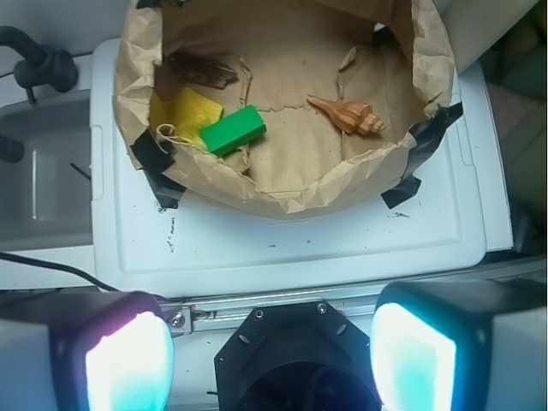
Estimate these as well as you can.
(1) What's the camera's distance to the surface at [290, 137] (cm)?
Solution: 30.0
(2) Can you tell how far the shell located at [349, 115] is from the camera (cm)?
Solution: 27.1
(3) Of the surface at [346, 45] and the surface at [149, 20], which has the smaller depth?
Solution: surface at [149, 20]
